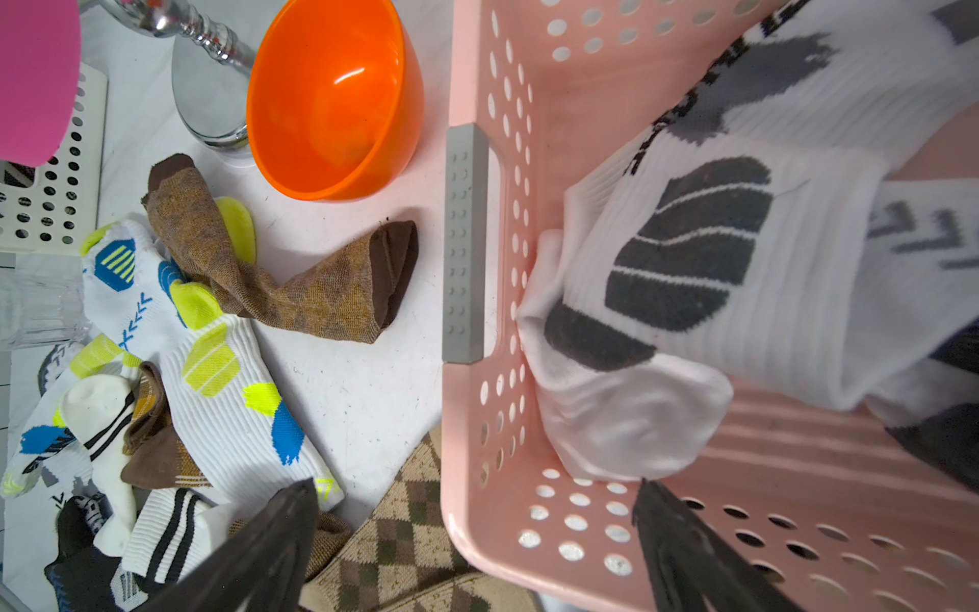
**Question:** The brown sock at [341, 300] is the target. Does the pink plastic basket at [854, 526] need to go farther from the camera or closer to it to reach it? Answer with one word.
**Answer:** farther

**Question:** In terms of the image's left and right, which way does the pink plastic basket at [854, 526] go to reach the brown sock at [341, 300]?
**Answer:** left

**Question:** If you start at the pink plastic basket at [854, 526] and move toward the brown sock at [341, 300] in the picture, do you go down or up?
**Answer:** up

